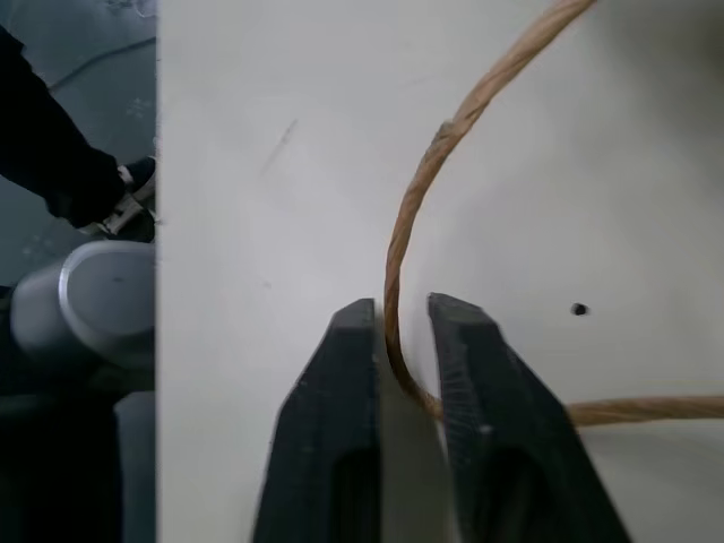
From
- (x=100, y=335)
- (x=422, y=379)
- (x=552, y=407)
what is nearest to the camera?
(x=552, y=407)

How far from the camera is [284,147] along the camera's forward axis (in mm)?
158

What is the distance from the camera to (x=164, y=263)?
0.490 feet

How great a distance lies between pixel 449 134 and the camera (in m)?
0.10

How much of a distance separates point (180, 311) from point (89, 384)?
19.8cm

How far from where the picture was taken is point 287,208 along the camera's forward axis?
5.73 inches

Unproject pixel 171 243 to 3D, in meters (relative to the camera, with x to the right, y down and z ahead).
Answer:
(-0.063, -0.009, 0.152)

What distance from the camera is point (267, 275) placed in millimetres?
136

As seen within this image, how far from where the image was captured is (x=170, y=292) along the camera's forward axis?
0.469 feet

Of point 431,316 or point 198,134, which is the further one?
point 198,134

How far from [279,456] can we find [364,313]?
3.3 centimetres

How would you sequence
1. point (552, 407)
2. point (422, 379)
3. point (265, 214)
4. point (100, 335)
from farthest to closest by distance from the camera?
1. point (100, 335)
2. point (265, 214)
3. point (422, 379)
4. point (552, 407)

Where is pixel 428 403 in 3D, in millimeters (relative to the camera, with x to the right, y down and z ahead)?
(15, 28, 95)

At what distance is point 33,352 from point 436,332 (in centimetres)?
27.5

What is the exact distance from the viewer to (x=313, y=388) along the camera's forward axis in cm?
7.0

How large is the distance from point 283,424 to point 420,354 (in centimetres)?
4.1

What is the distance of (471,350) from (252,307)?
0.250ft

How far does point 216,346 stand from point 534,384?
0.09m

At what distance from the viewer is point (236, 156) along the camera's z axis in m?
0.16

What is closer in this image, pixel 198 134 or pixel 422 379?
pixel 422 379

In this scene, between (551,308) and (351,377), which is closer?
(351,377)

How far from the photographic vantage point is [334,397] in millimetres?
69

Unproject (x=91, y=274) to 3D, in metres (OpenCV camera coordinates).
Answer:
(-0.165, 0.002, 0.277)
